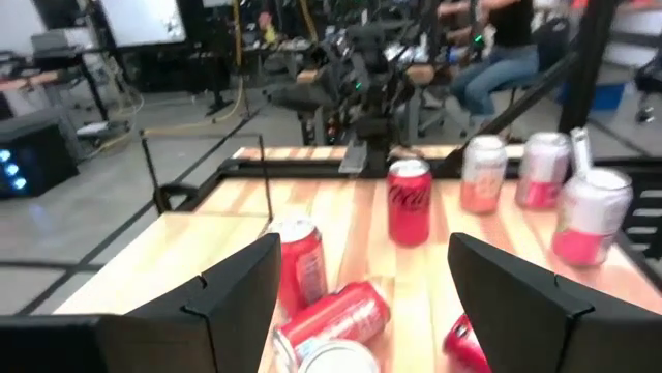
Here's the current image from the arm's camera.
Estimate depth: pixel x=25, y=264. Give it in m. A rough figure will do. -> 1.79 m
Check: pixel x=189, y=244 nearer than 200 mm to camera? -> no
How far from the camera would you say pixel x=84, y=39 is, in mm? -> 3122 mm
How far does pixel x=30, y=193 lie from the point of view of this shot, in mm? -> 2547 mm
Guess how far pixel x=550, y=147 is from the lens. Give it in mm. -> 556 mm
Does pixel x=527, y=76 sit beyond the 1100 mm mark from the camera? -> yes
